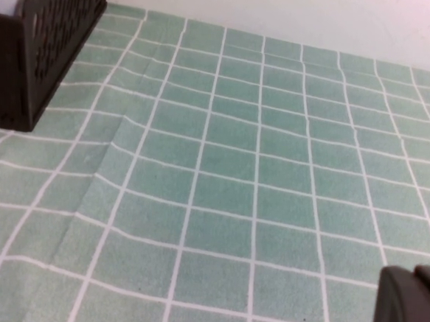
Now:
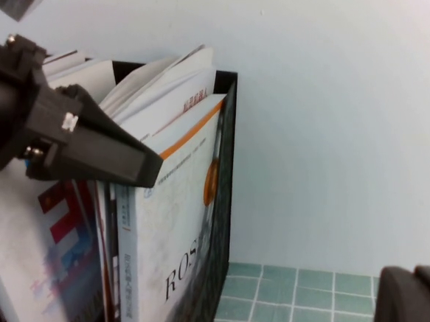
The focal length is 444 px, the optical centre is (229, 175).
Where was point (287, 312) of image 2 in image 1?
[171, 50]
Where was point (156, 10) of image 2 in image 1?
out of view
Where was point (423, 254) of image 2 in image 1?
[319, 14]
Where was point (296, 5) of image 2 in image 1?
out of view
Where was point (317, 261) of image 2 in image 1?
[209, 12]
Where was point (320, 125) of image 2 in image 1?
out of view
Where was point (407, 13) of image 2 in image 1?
out of view
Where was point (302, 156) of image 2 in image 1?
out of view
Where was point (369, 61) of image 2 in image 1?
out of view
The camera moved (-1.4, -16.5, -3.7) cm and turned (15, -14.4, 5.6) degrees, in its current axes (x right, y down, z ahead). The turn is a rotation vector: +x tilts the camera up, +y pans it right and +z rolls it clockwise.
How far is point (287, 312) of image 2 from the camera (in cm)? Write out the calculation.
Same point in image 1: (171, 50)
Lens distortion: small
Without the rotation = (171, 50) rotated by (-15, 14.4, -5.6) degrees = (278, 171)
Parallax in y = 171 - 312 = -141 px
Pixels from centre = 171 - 175 = -4 px
Depth = (focal length * move down - pixels from centre * move ahead) / parallax = (444 * (-16.5) - (-4) * (-3.7)) / (-141) = (-7326 - 14.8) / (-141) = -7340.8 / (-141) = 52.1 cm
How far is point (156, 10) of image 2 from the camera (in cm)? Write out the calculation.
Same point in image 1: out of view, so can't triangulate
Estimated depth ≈ 47.8 cm
